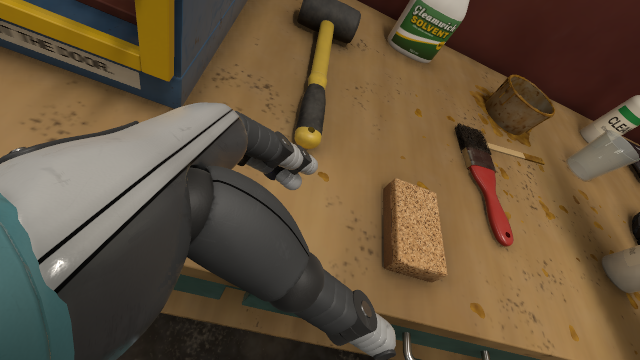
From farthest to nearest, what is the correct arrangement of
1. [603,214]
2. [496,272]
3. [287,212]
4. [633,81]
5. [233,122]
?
[633,81]
[603,214]
[496,272]
[233,122]
[287,212]

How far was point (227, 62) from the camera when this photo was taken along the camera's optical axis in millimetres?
408

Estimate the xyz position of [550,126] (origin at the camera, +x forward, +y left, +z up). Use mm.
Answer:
(715, -548, 127)

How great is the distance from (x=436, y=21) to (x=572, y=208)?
42.4 cm

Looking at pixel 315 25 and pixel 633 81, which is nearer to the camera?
pixel 315 25

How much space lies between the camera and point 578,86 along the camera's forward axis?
782 mm

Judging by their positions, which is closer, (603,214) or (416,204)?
(416,204)

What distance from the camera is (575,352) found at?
0.367 meters

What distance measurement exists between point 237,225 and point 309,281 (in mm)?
34

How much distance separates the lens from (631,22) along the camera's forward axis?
2.139 ft

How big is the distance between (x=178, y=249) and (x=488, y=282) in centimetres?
40.4

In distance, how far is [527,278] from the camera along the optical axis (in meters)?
0.404

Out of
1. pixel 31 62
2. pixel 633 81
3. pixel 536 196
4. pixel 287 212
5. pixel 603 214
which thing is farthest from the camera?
pixel 633 81

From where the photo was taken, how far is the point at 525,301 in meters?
0.380

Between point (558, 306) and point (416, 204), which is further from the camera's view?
point (558, 306)

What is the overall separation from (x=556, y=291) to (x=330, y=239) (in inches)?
13.32

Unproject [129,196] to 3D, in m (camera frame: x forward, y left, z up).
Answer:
(0.061, 0.039, -0.003)

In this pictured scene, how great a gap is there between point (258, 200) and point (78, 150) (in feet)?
0.141

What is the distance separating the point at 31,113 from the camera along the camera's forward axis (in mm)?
273

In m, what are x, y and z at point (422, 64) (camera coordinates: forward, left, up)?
(0.631, -0.215, 0.243)

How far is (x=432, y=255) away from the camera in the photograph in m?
0.324

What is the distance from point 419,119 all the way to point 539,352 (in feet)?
1.166

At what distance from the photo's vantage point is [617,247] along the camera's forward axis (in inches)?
21.08
